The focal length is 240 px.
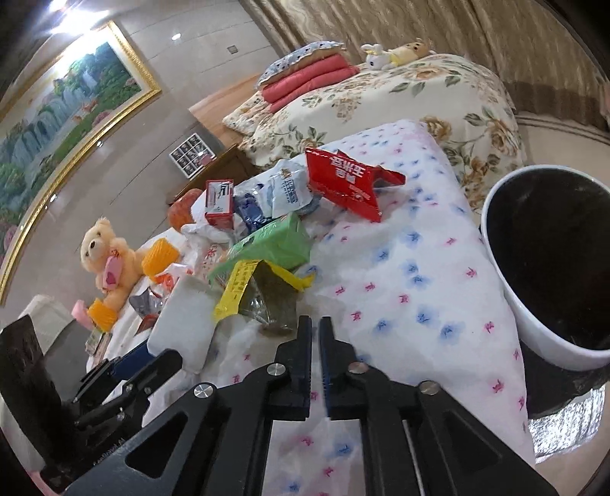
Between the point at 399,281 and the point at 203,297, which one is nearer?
the point at 399,281

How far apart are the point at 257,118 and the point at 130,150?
3.076ft

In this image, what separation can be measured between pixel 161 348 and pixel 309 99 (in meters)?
1.204

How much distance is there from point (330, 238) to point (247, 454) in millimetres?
165

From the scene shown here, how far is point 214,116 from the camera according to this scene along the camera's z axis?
1.346m

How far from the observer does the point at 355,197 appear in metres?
0.176

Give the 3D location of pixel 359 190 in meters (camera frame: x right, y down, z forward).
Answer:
(0.038, -0.054, 0.169)

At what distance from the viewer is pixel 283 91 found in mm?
1114

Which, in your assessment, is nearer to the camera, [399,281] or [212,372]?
[399,281]

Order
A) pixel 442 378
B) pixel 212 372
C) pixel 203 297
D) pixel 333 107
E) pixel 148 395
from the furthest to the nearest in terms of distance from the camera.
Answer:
pixel 333 107, pixel 203 297, pixel 212 372, pixel 148 395, pixel 442 378

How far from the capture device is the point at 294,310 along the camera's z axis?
0.528ft

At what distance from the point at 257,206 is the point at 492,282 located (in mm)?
225

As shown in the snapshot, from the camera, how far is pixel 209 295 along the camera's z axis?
18.8cm

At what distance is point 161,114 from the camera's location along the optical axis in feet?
3.917

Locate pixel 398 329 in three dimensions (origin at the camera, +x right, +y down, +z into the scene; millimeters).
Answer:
(49, 38, 120)

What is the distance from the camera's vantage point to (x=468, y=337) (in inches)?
3.74

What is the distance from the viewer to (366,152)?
282 millimetres
